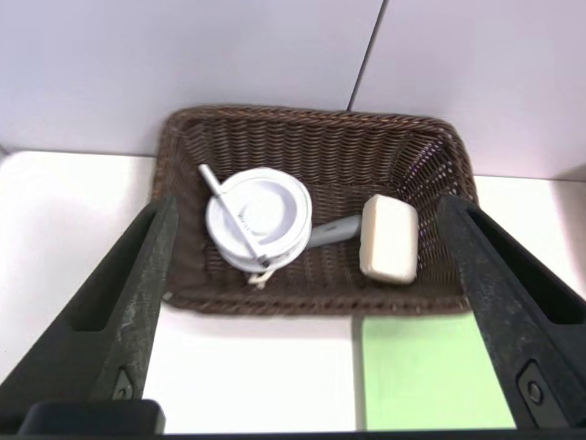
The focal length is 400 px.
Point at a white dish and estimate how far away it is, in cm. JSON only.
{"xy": [279, 211], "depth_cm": 41.8}
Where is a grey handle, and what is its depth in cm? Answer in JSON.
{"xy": [334, 228], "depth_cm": 43.3}
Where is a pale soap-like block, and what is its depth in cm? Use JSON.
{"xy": [390, 238], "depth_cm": 40.4}
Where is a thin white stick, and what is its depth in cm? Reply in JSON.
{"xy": [231, 214], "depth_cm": 41.1}
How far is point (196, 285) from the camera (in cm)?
38.2
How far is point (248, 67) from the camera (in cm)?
36.0
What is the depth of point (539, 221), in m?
0.477
